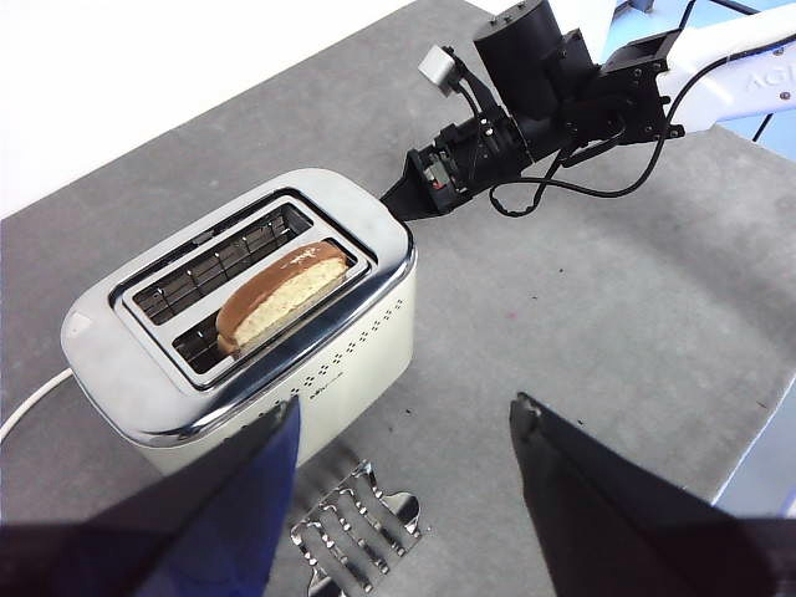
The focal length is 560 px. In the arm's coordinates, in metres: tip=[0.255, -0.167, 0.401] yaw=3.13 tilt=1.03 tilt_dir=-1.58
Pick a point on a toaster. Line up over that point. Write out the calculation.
Toaster: pixel (362, 328)
Where the gripper would land: below the image
Error right in the image ≈ -0.037 m
Error up in the image ≈ 0.184 m
Image right, in the arm's axes = (cos(yaw), sin(yaw)) = (cos(3.13), sin(3.13)) = (-1.000, 0.012)
Image up, in the arm's axes = (-sin(yaw), cos(yaw)) = (-0.012, -1.000)
Move = error right · image right + error up · image up = -0.037 · (-1.000, 0.012) + 0.184 · (-0.012, -1.000) = (0.035, -0.184) m
New position = tip + move = (0.255, -0.167) + (0.035, -0.184) = (0.290, -0.351) m
Length of the move = √(0.035² + (-0.184)²) = 0.187 m
Lined up before moving (within 0.02 m)? 0.187 ≥ 0.02, so no
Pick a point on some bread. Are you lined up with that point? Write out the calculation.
Bread: pixel (280, 292)
Where the gripper would land: below the image
Error right in the image ≈ -0.086 m
Error up in the image ≈ 0.174 m
Image right, in the arm's axes = (cos(yaw), sin(yaw)) = (cos(3.13), sin(3.13)) = (-1.000, 0.012)
Image up, in the arm's axes = (-sin(yaw), cos(yaw)) = (-0.012, -1.000)
Move = error right · image right + error up · image up = -0.086 · (-1.000, 0.012) + 0.174 · (-0.012, -1.000) = (0.084, -0.175) m
New position = tip + move = (0.255, -0.167) + (0.084, -0.175) = (0.339, -0.342) m
Length of the move = √(0.084² + (-0.175)²) = 0.194 m
Lined up (within 0.02 m)? 0.194 ≥ 0.02, so no
